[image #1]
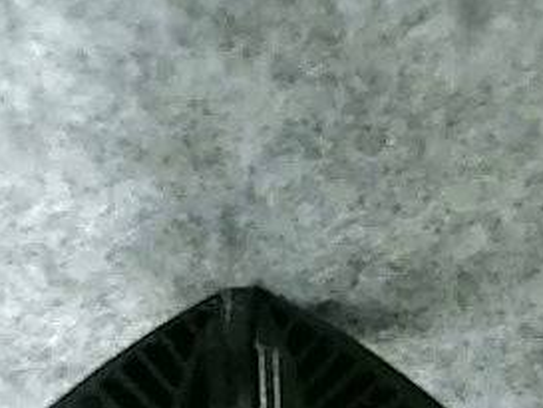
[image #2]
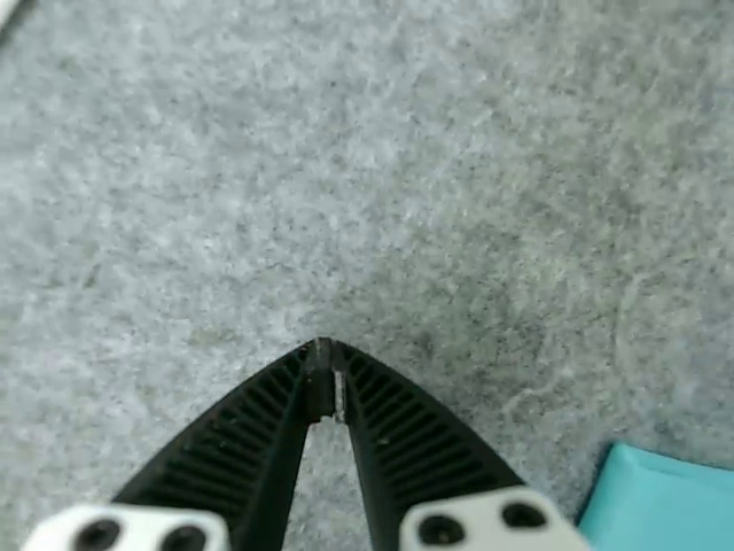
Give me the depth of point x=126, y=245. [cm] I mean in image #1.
13.5 centimeters.

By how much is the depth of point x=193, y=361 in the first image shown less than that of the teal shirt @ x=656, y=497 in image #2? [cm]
2.1 centimeters.

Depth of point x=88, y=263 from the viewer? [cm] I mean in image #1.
13.7 centimeters.

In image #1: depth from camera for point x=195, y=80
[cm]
11.9 centimeters.

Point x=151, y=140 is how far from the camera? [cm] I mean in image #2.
12.6 centimeters.

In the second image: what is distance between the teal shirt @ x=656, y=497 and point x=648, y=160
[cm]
8.8 centimeters.

